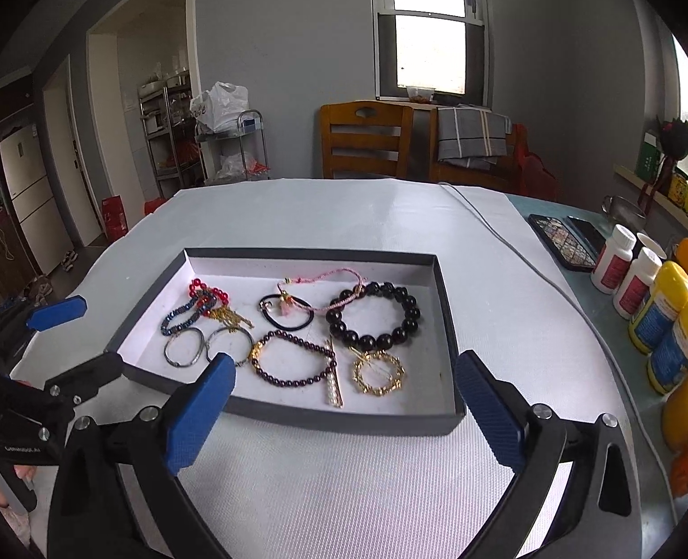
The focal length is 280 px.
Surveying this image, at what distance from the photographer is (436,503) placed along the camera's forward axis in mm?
125

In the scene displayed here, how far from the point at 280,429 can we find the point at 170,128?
2.51 meters

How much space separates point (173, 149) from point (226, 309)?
92.78 inches

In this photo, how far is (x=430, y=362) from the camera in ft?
0.70

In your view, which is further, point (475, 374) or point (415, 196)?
point (415, 196)

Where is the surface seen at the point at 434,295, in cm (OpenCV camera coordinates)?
(8.7, 1.6, 25.5)

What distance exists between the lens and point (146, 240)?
0.42 meters

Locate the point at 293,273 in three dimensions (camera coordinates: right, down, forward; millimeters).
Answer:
(-55, -6, 298)

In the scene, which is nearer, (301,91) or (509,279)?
(509,279)

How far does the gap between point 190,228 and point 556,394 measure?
565 mm

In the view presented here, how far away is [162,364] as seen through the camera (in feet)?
0.69

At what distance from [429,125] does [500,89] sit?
16.81 inches

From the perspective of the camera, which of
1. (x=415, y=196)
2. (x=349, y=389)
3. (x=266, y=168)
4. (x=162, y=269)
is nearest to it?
(x=349, y=389)

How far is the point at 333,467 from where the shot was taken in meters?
0.15

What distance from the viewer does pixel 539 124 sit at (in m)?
0.86

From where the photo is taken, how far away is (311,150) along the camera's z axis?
1.23 m

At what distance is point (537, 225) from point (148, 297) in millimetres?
567

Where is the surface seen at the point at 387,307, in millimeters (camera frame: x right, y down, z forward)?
(43, 28, 265)

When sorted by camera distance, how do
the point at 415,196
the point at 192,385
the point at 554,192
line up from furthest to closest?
the point at 554,192
the point at 415,196
the point at 192,385

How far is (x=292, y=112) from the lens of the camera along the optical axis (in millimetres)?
1103

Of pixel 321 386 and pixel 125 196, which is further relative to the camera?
pixel 125 196

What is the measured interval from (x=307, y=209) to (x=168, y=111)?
2.25m

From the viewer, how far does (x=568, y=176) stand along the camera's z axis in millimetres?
773
